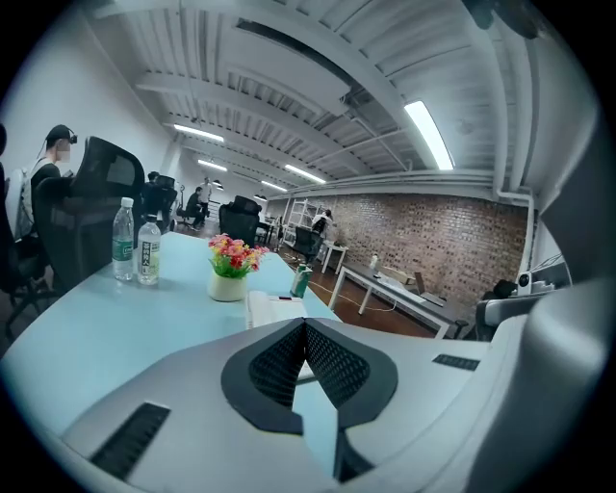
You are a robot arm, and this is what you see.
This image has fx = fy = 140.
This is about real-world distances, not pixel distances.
What distance separates the spot at [398, 215] from the spot at [355, 178]? -> 5.0ft.
Based on this photo, what's the distance between the spot at [346, 131] and the spot at [346, 230]? -> 8.3ft.
Range to the spot at [398, 215]? -> 9.5ft.
Need depth of the spot at [339, 255] from the camera. -> 13.2ft.
